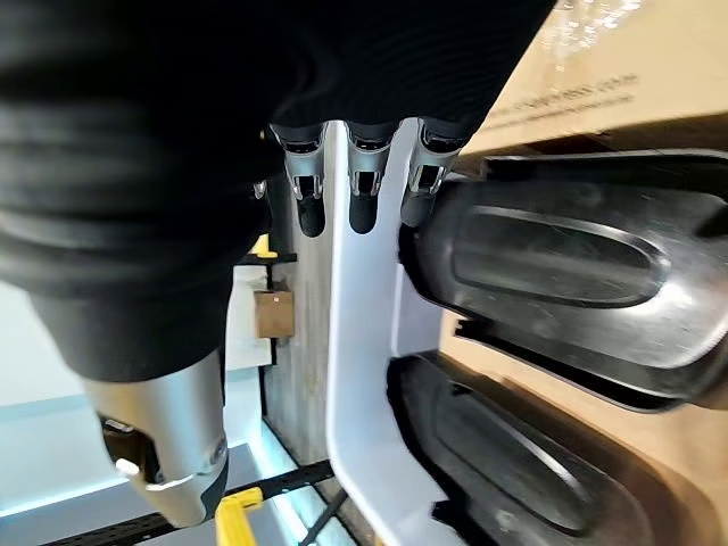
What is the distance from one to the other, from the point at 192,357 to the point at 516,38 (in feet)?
0.27

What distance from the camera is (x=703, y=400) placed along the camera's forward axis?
0.663 feet

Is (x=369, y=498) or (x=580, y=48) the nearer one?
(x=580, y=48)

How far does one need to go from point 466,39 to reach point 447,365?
34.7 cm

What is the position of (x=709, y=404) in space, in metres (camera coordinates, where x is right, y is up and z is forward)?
(0.204, -0.064, 0.200)

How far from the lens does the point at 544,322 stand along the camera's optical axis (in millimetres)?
277

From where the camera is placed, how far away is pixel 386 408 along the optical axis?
46.5 centimetres

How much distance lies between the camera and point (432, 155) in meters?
0.13

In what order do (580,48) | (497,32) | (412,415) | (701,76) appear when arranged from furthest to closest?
(412,415), (580,48), (701,76), (497,32)

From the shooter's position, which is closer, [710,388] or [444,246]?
[710,388]

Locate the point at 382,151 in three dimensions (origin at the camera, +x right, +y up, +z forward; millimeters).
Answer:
(14, 53, 138)

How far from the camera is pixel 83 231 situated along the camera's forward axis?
0.05 meters

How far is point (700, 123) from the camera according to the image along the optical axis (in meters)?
0.19

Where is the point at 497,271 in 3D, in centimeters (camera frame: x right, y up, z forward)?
(12.9, 1.7, 30.8)

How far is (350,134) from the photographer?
0.428ft

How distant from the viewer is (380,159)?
0.14 meters

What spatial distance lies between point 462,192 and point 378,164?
214mm

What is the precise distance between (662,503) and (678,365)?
88 mm

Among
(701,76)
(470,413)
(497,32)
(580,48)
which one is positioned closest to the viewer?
(497,32)

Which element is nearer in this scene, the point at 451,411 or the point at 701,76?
the point at 701,76

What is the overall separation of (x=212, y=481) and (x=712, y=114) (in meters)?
0.28

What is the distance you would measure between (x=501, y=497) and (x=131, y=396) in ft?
1.16

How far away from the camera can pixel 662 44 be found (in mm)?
196
